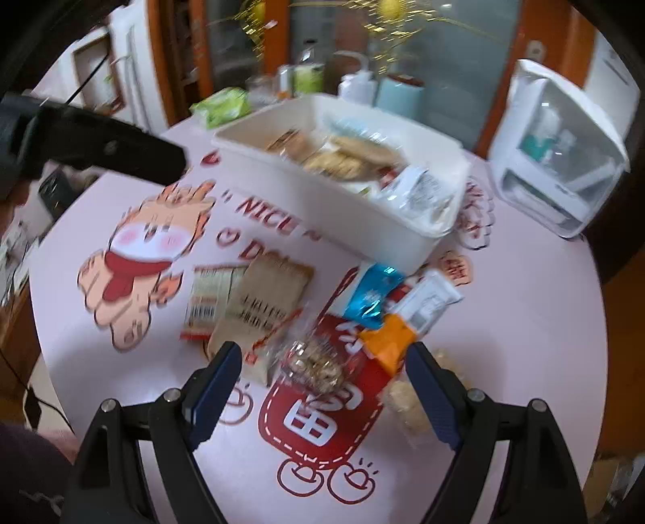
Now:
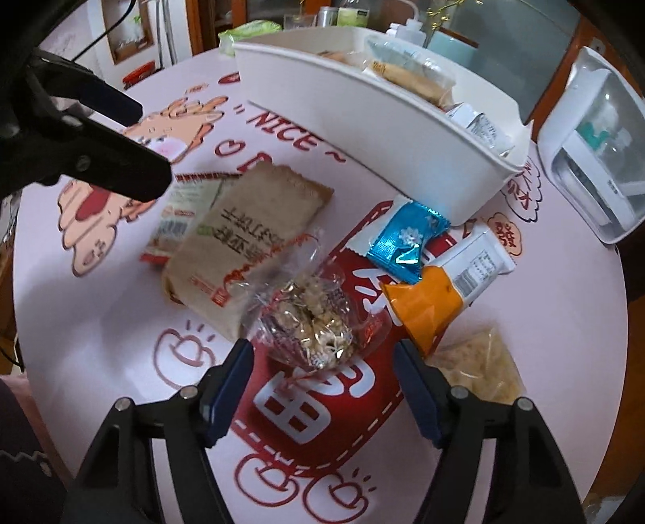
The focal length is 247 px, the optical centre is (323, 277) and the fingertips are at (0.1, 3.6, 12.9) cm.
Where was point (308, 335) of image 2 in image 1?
[312, 374]
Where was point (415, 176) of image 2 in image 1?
[372, 246]
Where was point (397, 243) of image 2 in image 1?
[363, 302]
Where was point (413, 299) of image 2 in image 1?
[380, 339]
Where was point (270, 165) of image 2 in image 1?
[264, 253]
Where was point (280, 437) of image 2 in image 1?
[305, 443]
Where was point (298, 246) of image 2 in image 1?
[297, 316]
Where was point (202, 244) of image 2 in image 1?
[231, 325]
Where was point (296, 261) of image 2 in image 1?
[297, 327]
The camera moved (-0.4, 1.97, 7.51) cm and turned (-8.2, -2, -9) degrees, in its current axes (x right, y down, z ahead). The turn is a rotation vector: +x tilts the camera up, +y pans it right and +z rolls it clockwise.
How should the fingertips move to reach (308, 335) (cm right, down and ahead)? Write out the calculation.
Match in image 1: (312, 374)
Lens distortion: small
Without the rotation = (312, 374) rotated by (8.2, 2, 9) degrees = (309, 333)
Disparity in y = 333 - 335 = -2 px, too small to triangulate
Depth ≈ 11.7 cm
Right of the camera = (x - centre x) · depth / focal length = (308 - 323) · 11.7 / 247 = -0.7 cm
Down from the camera = (y - centre y) · depth / focal length = (335 - 277) · 11.7 / 247 = 2.7 cm
Offset = (right, down, depth) - fingertips = (-0.7, 2.7, 11.7) - (0.1, 3.6, 12.9) = (-0.8, -0.9, -1.2) cm
Would the fingertips close on that exact spot? maybe
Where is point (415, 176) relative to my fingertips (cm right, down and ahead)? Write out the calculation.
Match in image 1: (372, 246)
Lens distortion: too large to triangulate
Depth ≈ 17.0 cm
Right of the camera ≈ 7.1 cm
Down from the camera ≈ -7.8 cm
Offset = (right, down, depth) - fingertips = (7.1, -7.8, 17.0) - (0.1, 3.6, 12.9) = (7.0, -11.4, 4.1) cm
Would the fingertips close on that exact spot? no
